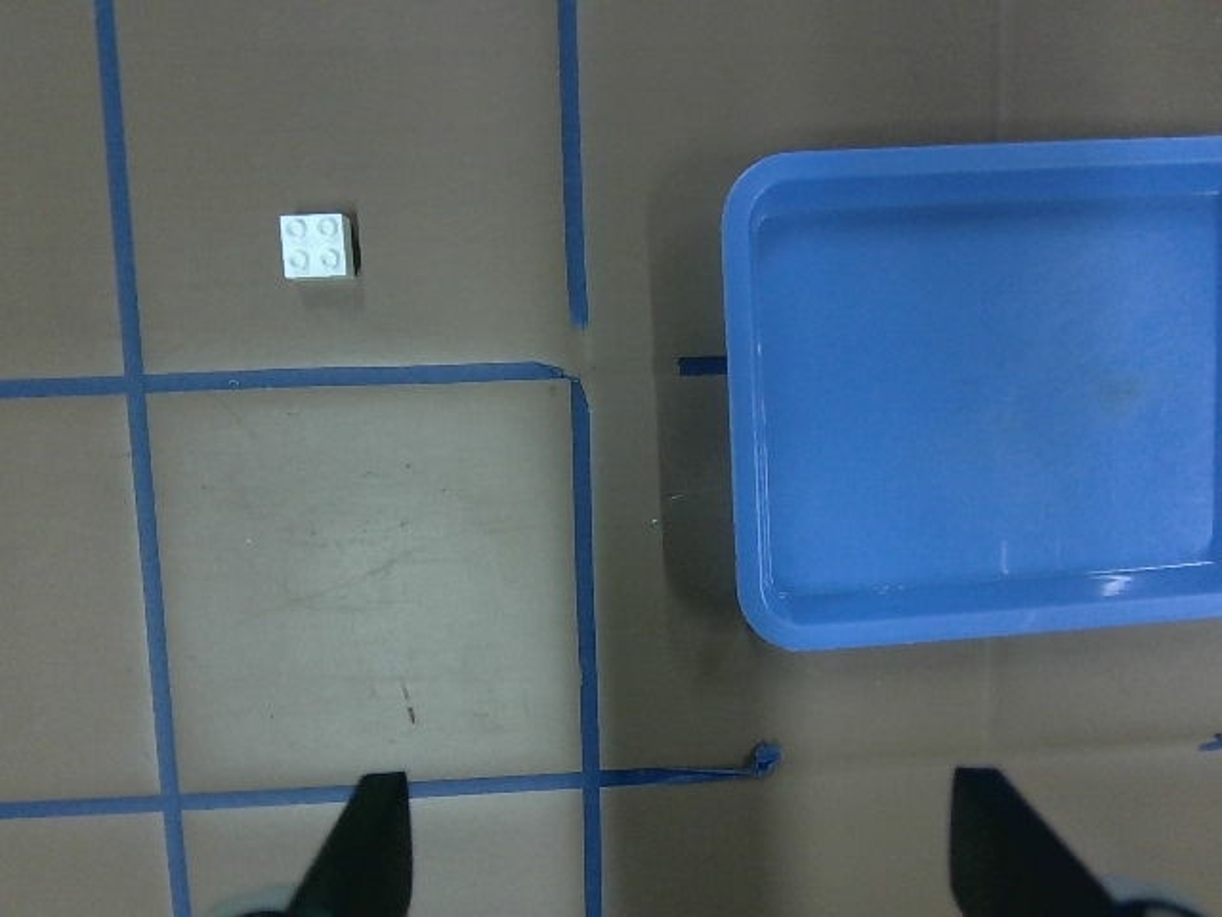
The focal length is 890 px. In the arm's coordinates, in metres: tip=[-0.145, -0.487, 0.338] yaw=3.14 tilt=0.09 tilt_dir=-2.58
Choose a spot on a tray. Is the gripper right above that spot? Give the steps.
Tray: pixel (974, 329)
Spot straight below the gripper: (598, 523)
Error right in the picture ~ 0.217 m
Error up in the picture ~ 0.105 m
Picture right, in the arm's axes = (cos(yaw), sin(yaw)) = (cos(3.14), sin(3.14)) = (-1.000, 0.002)
Picture up, in the arm's axes = (-sin(yaw), cos(yaw)) = (-0.002, -1.000)
Move = error right * picture right + error up * picture up = 0.217 * (-1.000, 0.002) + 0.105 * (-0.002, -1.000) = (-0.217, -0.105) m
Target = tip + move = (-0.145, -0.487) + (-0.217, -0.105) = (-0.362, -0.592) m
Length of the move = sqrt((-0.217)**2 + (-0.105)**2) = 0.241 m
Lined up (within 0.02 m)? 0.241 >= 0.02, so no
